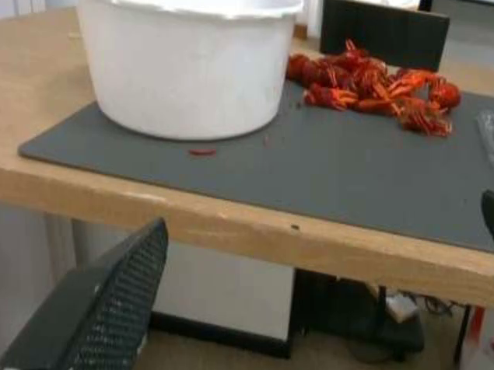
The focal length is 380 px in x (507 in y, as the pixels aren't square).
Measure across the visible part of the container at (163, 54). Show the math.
Actual span: about 17.5 cm
Edges: (85, 45), (284, 69)
Apparent span = sqrt((284 - 85)^2 + (69 - 45)^2) = 200 px
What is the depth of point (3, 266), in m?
0.832
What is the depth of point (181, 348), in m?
1.171
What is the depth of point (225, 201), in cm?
27.0
